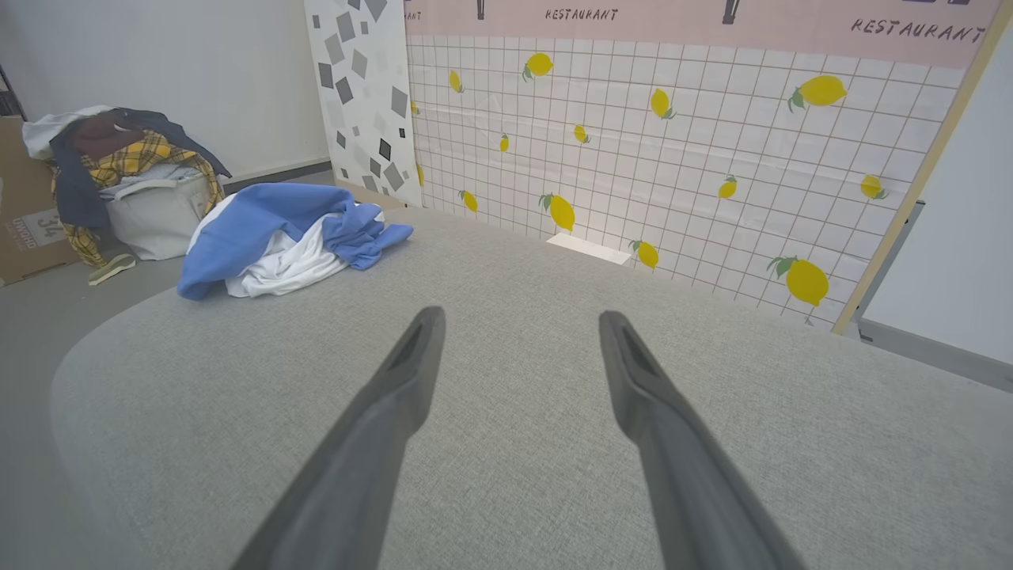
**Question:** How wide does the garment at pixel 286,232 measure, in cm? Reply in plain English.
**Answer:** I'd say 11.3 cm.

